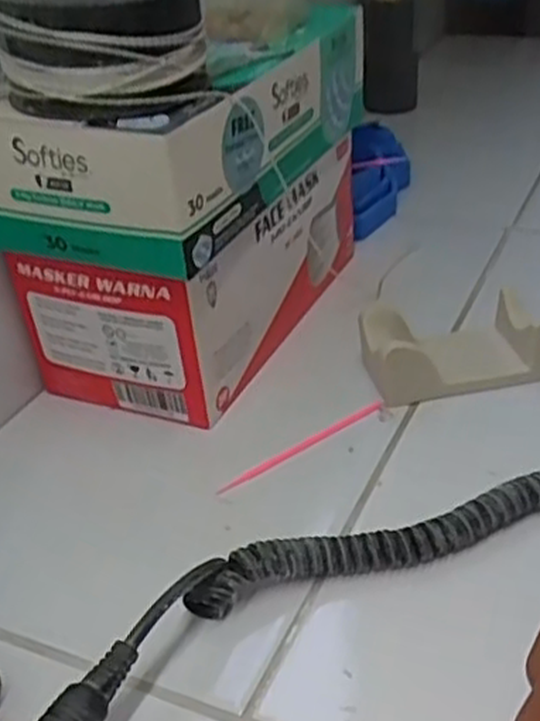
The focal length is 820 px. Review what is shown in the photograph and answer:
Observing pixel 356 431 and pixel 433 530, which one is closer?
pixel 433 530

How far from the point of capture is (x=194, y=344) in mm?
376

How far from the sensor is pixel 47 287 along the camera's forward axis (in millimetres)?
393

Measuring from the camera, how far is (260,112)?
1.196ft

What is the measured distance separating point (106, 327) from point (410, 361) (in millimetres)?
144

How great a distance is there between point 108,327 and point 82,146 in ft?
0.294

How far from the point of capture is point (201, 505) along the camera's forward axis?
1.346 ft

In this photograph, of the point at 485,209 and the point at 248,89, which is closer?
the point at 248,89

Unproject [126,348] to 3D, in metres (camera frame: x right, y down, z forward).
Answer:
(-0.067, -0.005, 0.391)

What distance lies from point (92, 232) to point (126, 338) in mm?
57

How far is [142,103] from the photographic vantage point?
332mm

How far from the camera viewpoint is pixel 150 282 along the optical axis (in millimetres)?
361

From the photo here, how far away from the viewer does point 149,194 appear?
328 millimetres

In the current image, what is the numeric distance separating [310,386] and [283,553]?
20.2 cm

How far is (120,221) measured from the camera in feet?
1.115

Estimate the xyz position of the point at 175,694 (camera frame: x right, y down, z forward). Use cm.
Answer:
(-3.3, 11.8, 28.0)

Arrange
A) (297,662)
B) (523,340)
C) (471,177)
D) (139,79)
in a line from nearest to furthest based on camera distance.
(297,662), (139,79), (523,340), (471,177)

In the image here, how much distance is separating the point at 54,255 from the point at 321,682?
0.214m

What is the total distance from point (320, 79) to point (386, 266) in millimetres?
161

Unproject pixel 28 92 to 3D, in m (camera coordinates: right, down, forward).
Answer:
(-0.094, -0.103, 0.335)

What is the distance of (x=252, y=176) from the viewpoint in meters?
0.372

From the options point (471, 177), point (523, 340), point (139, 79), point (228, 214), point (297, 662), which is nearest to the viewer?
point (297, 662)

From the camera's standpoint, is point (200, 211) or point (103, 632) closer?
point (200, 211)
